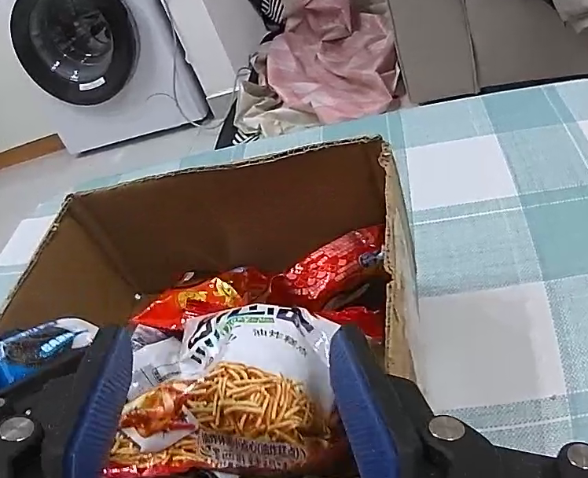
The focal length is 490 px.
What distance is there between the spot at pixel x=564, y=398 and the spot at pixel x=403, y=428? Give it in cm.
17.3 cm.
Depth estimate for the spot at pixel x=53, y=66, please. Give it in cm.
147.1 cm.
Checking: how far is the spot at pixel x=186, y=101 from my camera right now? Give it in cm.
155.7 cm.
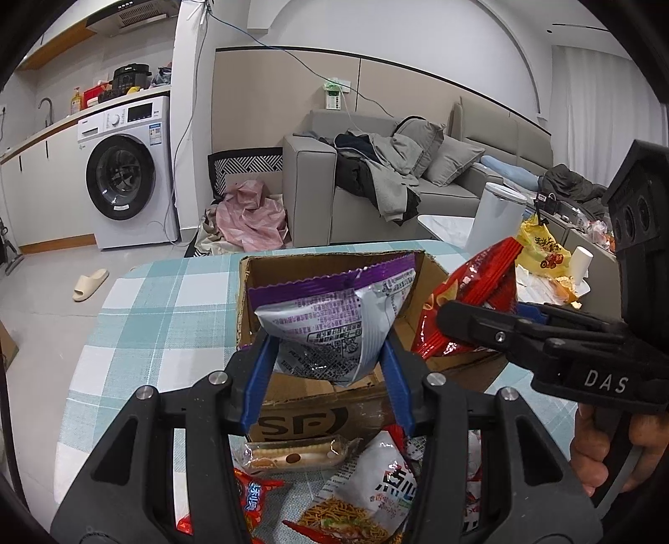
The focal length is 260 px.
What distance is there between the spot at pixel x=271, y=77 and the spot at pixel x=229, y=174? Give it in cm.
80.2 cm.
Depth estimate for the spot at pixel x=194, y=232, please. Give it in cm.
135.2 cm.
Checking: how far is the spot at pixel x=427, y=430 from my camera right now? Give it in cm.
6.6 cm.
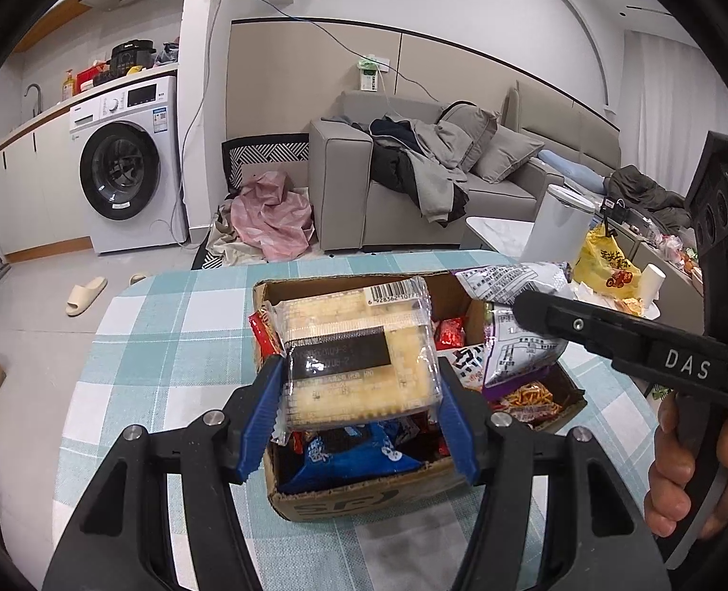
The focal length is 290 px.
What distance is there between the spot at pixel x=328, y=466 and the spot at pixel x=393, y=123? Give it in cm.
164.4 cm.
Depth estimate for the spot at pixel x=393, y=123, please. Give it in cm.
139.8 cm.
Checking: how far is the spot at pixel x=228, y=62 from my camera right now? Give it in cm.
119.9 cm.
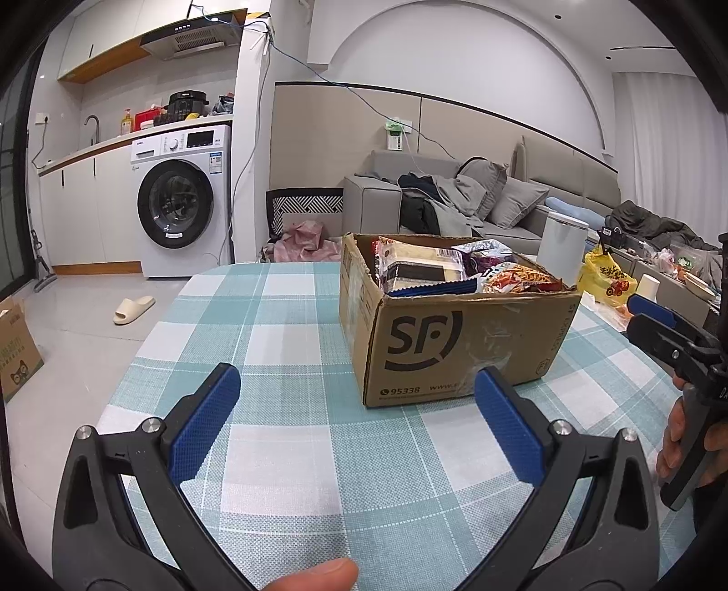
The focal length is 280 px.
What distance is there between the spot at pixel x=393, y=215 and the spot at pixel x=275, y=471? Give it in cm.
122.1 cm.
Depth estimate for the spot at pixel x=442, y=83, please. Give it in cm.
172.6 cm.
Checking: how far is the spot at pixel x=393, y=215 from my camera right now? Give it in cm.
126.8 cm.
